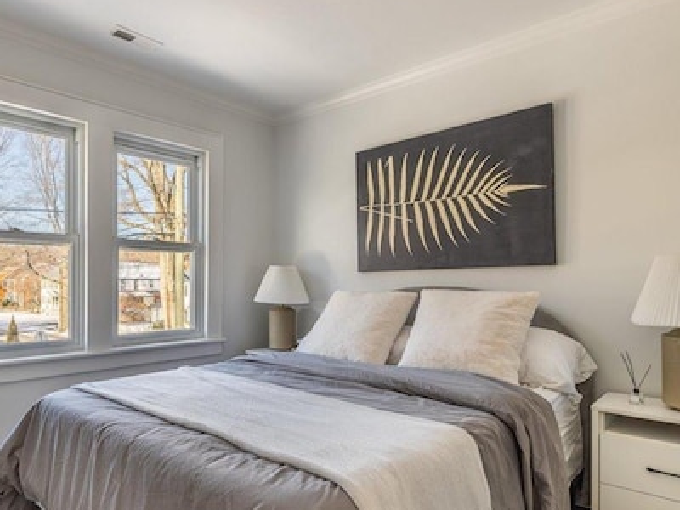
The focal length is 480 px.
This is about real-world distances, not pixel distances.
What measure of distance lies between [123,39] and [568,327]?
9.77 feet

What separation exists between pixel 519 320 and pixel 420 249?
2.99ft

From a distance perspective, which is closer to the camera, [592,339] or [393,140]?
[592,339]

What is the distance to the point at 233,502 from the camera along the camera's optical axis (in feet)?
3.72

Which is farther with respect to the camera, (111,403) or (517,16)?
(517,16)

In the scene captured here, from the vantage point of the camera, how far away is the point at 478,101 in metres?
3.08

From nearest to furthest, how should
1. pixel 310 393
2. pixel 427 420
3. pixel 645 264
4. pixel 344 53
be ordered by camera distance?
pixel 427 420, pixel 310 393, pixel 645 264, pixel 344 53

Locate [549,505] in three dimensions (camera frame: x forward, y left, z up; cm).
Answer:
(172, -69, -85)

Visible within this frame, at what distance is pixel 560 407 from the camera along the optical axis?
225cm

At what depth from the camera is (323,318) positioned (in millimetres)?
3043

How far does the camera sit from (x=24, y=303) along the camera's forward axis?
2565mm

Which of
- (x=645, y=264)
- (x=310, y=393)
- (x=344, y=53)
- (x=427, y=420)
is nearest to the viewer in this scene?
(x=427, y=420)

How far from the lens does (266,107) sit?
3.91m

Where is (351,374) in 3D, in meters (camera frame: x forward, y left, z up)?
(2.19, -0.04, -0.55)

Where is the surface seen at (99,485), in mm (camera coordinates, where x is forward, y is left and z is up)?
(1467, 798, -763)

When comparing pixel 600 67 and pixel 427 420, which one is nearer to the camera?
pixel 427 420

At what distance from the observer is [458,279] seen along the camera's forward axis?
123 inches

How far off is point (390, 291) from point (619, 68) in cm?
169

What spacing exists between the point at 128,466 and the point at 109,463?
4.7 inches

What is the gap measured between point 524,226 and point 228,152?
2209 mm

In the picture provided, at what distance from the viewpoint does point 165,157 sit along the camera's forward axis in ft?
11.0

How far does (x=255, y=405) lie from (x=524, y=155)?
2.07 m

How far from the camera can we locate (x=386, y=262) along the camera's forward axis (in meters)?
3.39
